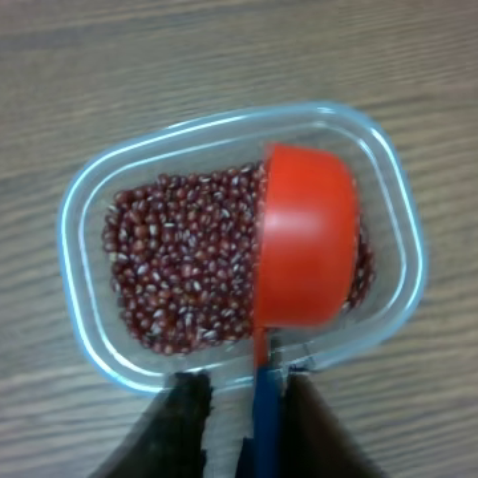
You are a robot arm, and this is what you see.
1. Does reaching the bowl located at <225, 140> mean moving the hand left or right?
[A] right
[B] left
[B] left
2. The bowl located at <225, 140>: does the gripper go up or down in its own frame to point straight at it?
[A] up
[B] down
[A] up
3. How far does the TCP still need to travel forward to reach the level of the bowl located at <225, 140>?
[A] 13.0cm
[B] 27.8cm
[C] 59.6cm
[A] 13.0cm
